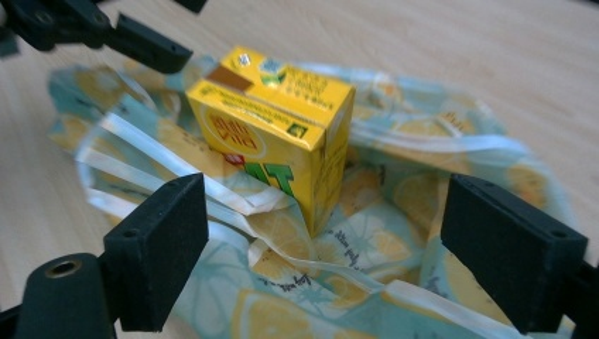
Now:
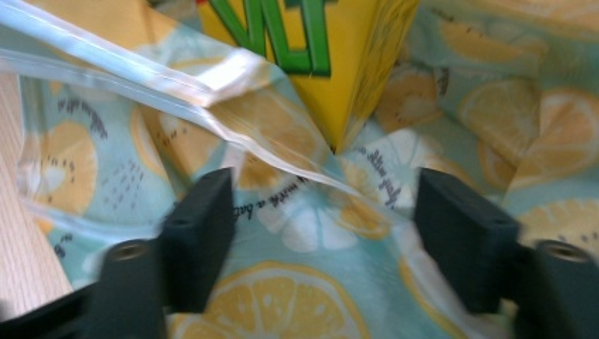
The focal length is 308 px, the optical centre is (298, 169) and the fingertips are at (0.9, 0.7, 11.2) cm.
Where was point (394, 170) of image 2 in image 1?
[353, 242]
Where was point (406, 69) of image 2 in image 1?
[358, 168]
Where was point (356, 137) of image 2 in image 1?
[326, 224]
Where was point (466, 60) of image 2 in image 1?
[395, 161]
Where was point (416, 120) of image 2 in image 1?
[365, 206]
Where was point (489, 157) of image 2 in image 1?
[414, 226]
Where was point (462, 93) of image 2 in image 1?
[394, 184]
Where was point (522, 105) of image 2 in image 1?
[430, 190]
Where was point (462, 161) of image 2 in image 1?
[397, 231]
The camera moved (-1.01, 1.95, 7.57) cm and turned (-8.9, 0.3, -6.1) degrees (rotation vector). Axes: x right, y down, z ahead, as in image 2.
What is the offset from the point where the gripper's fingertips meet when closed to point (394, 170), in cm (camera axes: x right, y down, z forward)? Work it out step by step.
In image 1: (353, 242)
Lens distortion: small
With the camera's turn undone = (353, 242) rotated by (8.9, -0.3, 6.1) degrees = (345, 198)
Shift in x = 345 - 394 = -49 px
Pixels from centre = 345 - 298 = 47 px
Depth = (focal length * move right - pixels from centre * move ahead) / shift = (308 * (-1.01) - 47 * 7.57) / (-49) = (-311.08 - 355.79) / (-49) = -666.87 / (-49) = 13.6 cm
Right of the camera = (x - centre x) * depth / focal length = (394 - 298) * 13.6 / 308 = 4.2 cm
Down from the camera = (y - centre y) * depth / focal length = (170 - 169) * 13.6 / 308 = 0.0 cm
From the fingertips = (right, down, depth) - fingertips = (4.2, 0.0, 13.6) - (0.9, 0.7, 11.2) = (3.3, -0.7, 2.4) cm
Between the fingers? no
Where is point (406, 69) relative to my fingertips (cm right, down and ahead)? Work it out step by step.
In image 1: (358, 168)
Lens distortion: small
With the camera's turn undone = (358, 168) rotated by (8.9, -0.3, 6.1) degrees = (359, 126)
Shift in y = 126 - 69 = 57 px
Pixels from centre = 126 - 169 = -43 px
Depth = (focal length * move down - pixels from centre * move ahead) / shift = (308 * 1.95 - (-43) * 7.57) / 57 = (600.6 - (-325.51)) / 57 = 926.11 / 57 = 16.2 cm
Right of the camera = (x - centre x) * depth / focal length = (406 - 298) * 16.2 / 308 = 5.7 cm
Down from the camera = (y - centre y) * depth / focal length = (69 - 169) * 16.2 / 308 = -5.3 cm
From the fingertips = (right, down, depth) - fingertips = (5.7, -5.3, 16.2) - (0.9, 0.7, 11.2) = (4.8, -6.0, 5.0) cm
Between the fingers? no
